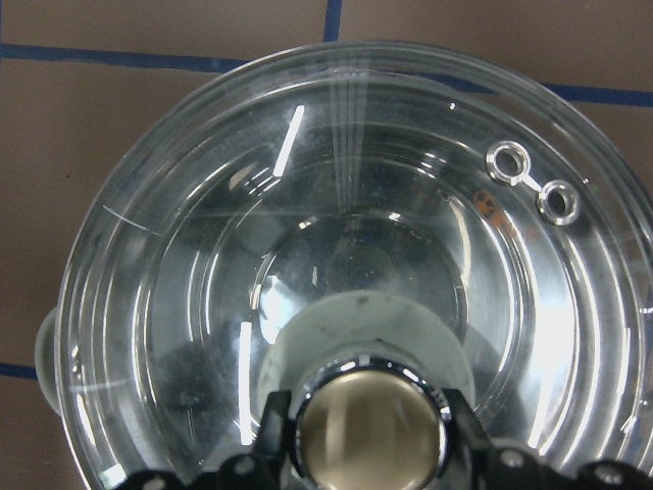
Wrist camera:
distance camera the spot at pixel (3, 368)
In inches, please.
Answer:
14.2
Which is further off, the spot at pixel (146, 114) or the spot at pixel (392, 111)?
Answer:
spot at pixel (146, 114)
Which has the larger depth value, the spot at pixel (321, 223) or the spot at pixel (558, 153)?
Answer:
spot at pixel (321, 223)
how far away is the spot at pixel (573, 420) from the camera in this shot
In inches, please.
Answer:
8.0
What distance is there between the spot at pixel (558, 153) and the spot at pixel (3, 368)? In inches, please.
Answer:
15.8
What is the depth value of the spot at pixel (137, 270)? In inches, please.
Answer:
8.0
